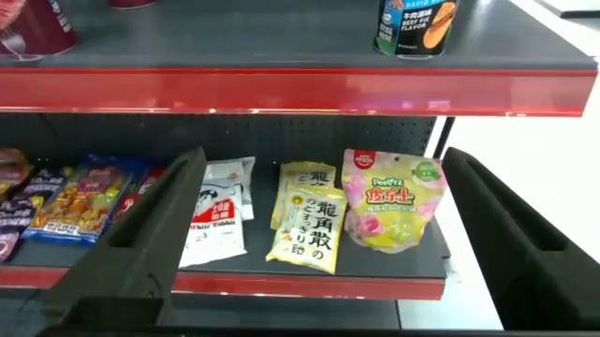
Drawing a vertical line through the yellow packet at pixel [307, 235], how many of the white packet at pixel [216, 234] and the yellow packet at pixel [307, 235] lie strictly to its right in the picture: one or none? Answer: none
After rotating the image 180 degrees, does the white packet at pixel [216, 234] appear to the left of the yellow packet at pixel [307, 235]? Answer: no
